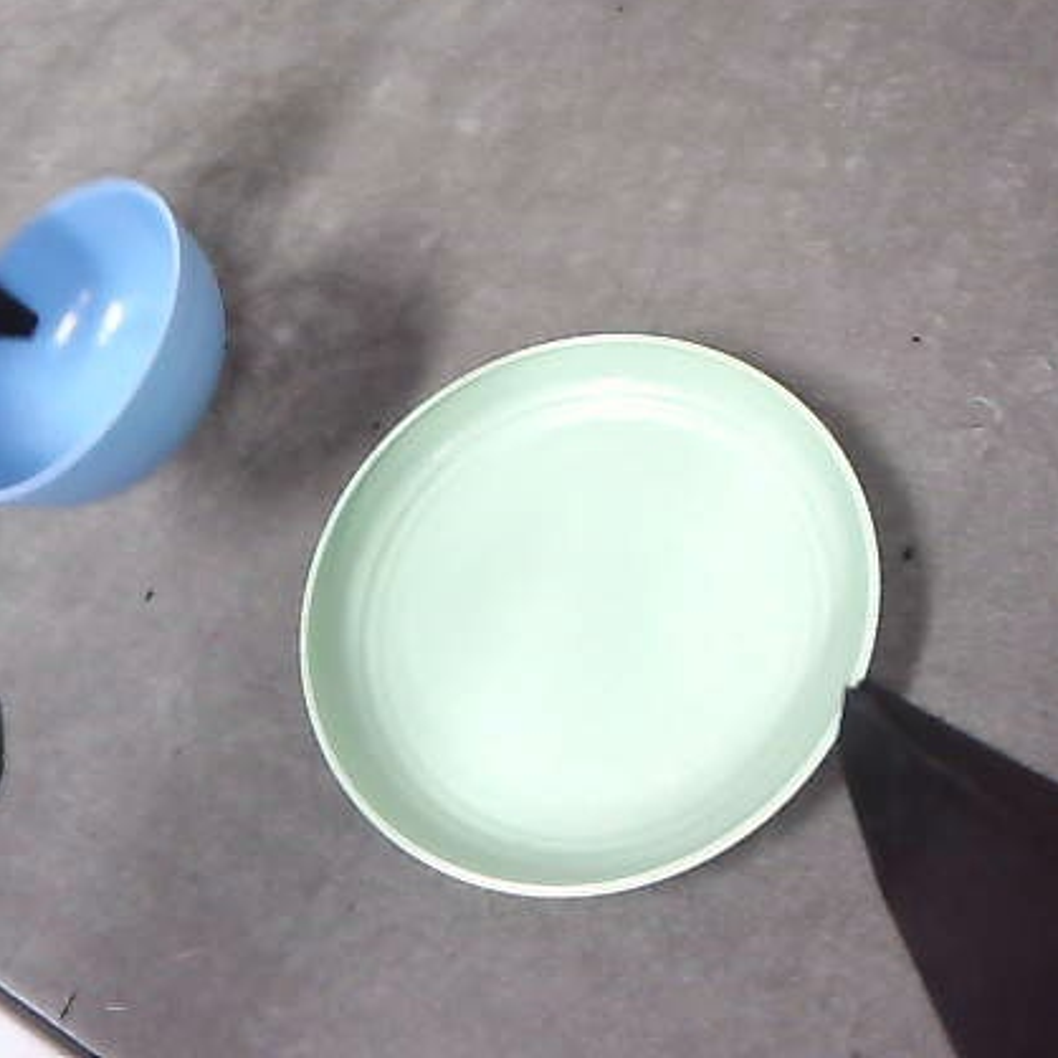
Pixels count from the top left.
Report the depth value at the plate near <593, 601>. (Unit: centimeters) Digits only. 39.7
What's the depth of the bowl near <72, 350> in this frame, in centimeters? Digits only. 50.5
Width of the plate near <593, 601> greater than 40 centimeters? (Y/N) N
